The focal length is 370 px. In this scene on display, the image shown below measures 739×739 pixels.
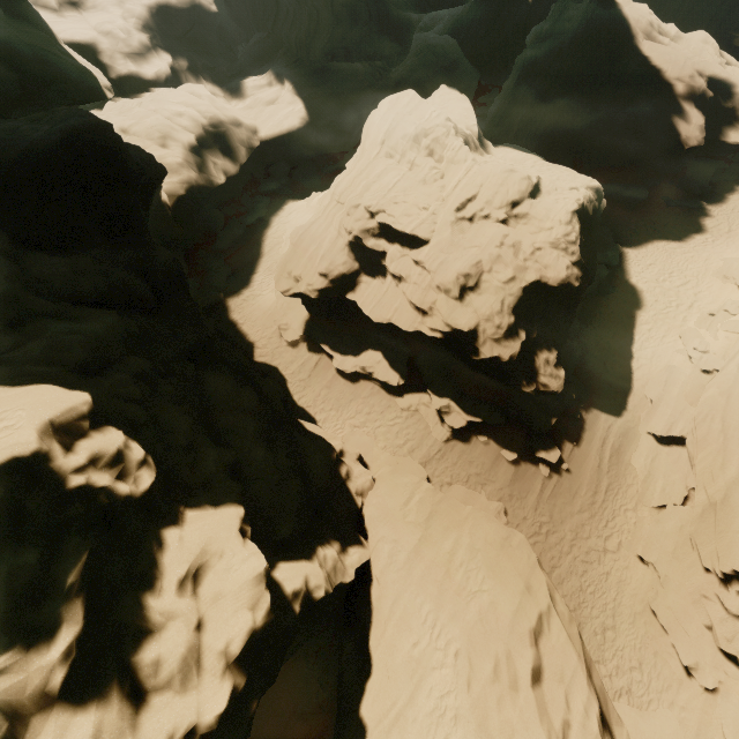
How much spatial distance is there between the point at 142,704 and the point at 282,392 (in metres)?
13.5

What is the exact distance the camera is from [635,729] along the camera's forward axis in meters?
12.3

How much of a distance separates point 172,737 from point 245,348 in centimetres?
1681

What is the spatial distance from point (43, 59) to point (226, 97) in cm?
1689

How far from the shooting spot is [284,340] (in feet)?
68.3

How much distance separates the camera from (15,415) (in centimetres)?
665

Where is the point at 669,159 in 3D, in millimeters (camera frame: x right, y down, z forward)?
(21946, -15350, 27062)

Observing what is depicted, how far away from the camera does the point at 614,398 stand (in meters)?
18.4

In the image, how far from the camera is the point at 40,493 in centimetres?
627

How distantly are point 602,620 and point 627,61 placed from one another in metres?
36.7

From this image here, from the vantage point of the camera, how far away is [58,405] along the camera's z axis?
7078 millimetres

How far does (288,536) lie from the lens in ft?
33.0

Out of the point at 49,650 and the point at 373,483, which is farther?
the point at 373,483

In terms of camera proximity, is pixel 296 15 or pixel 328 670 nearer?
pixel 328 670

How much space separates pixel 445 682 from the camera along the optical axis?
8.68m

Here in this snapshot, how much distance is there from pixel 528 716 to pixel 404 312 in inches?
553

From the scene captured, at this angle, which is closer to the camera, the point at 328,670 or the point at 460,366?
the point at 328,670

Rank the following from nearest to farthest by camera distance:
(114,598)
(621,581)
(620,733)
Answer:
(114,598)
(620,733)
(621,581)

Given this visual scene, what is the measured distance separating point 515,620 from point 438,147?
20.9m

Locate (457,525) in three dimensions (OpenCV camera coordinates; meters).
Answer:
(2.98, 5.28, 12.47)

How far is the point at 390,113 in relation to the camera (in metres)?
20.7

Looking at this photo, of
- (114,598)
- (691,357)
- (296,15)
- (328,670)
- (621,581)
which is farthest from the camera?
(296,15)

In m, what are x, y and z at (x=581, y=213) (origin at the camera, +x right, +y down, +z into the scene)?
(10.74, -7.93, 18.73)
